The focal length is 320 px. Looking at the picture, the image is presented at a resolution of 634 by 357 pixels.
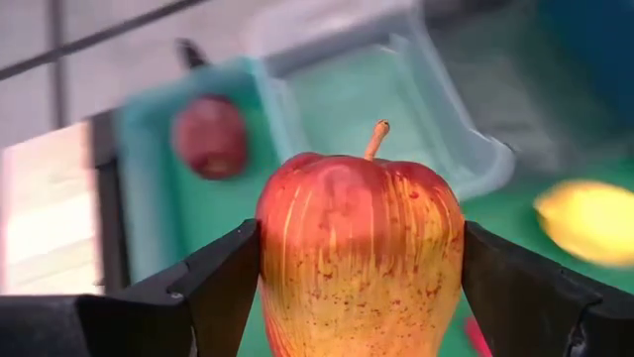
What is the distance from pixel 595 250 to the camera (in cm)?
22.0

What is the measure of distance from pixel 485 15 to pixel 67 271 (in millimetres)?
489

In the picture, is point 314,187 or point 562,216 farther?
point 562,216

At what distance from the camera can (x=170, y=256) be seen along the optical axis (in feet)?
0.909

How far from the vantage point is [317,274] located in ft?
0.286

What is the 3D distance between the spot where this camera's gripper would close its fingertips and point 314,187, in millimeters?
26

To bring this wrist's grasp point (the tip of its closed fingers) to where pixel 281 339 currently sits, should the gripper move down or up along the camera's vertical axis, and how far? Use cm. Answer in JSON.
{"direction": "down", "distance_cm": 2.9}

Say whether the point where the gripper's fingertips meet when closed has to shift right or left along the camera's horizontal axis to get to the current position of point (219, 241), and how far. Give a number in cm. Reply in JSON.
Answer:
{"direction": "left", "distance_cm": 3.8}

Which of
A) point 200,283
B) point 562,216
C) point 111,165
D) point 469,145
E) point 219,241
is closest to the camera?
point 200,283

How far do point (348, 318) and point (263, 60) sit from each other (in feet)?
0.838

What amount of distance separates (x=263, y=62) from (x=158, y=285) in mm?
257

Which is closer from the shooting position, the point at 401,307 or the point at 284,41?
the point at 401,307

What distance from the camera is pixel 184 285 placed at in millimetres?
66

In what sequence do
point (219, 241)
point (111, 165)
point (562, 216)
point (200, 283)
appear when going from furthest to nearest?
1. point (111, 165)
2. point (562, 216)
3. point (219, 241)
4. point (200, 283)

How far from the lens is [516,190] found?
27.6cm

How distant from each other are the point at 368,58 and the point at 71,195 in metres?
0.343

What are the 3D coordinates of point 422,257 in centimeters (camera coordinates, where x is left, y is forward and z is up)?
(-2.9, 8.9, -2.1)

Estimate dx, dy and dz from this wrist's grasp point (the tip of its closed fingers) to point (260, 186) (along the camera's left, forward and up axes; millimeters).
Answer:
(68, 200, 14)

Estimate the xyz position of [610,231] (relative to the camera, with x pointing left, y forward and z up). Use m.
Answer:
(-0.194, 0.212, -0.033)

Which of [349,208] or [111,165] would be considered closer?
[349,208]

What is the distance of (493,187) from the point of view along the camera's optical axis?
0.276m

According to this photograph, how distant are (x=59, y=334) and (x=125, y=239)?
319 millimetres

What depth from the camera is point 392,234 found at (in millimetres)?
86

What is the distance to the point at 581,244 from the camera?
0.225 metres

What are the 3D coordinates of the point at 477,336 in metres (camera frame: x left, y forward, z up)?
(-0.121, 0.244, -0.119)

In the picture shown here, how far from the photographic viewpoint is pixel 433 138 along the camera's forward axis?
0.299 meters

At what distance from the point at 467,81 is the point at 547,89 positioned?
0.234 ft
